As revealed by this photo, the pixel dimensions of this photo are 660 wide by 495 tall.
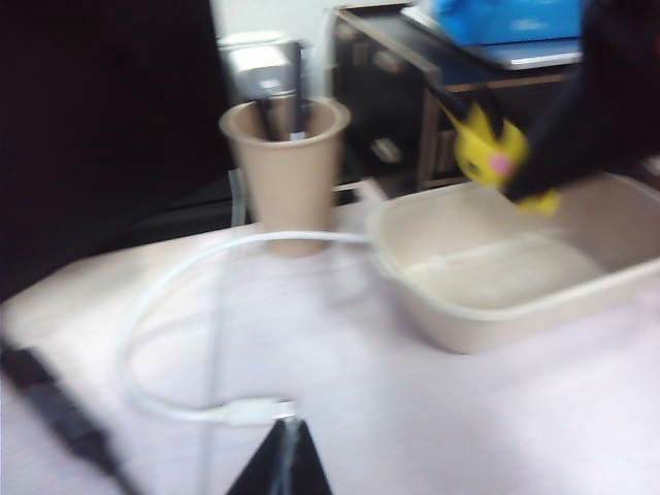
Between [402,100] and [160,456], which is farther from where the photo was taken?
[402,100]

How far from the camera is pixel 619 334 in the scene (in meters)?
0.27

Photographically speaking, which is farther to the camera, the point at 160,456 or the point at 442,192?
the point at 442,192

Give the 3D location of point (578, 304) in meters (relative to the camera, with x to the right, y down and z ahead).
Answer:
(0.123, 0.029, 0.242)

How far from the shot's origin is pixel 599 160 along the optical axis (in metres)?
0.18

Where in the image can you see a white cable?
(248, 413)

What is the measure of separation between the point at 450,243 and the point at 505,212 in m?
0.04

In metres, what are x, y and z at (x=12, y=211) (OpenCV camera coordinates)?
(-0.150, -0.017, 0.216)

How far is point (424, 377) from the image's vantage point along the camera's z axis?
0.805 feet

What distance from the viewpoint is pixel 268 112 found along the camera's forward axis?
0.30m

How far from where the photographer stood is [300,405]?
0.767 feet

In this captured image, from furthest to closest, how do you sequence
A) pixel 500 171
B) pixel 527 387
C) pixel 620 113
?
pixel 527 387 > pixel 500 171 > pixel 620 113

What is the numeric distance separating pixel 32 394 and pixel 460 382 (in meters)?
0.21

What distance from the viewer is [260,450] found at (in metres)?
0.09

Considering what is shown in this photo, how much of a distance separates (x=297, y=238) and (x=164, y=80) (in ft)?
0.39

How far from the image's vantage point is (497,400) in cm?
23.4

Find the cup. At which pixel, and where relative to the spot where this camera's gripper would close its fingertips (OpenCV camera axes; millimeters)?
(287, 170), offset (-22, -85, 185)

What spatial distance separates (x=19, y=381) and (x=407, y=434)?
0.19 metres

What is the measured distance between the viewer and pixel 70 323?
282 mm

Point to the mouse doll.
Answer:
(485, 154)
